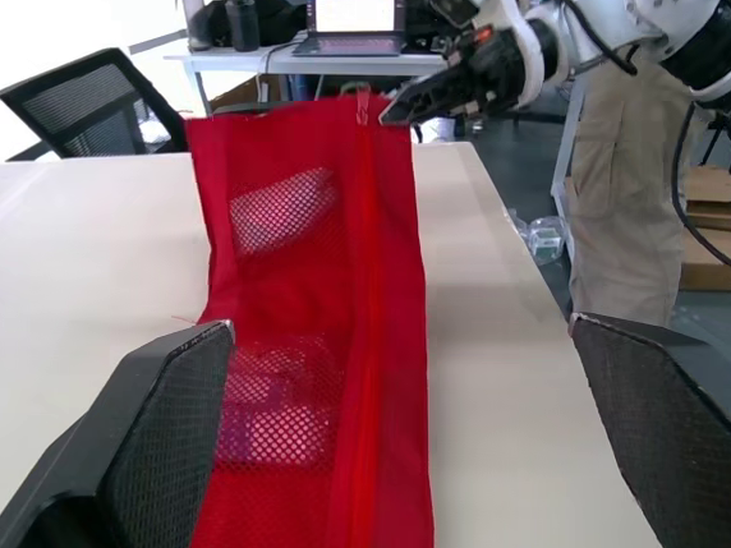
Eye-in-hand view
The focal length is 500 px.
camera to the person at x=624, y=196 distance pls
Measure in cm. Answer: Approx. 84.0 cm
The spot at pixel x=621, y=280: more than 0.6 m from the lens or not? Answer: Yes
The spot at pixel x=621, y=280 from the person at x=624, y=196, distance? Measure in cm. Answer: Approx. 14.9 cm
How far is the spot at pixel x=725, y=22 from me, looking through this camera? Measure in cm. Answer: Approx. 33.7 cm
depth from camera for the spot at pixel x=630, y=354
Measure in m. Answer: Approx. 0.082 m
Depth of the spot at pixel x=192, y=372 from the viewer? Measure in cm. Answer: Approx. 7.9 cm
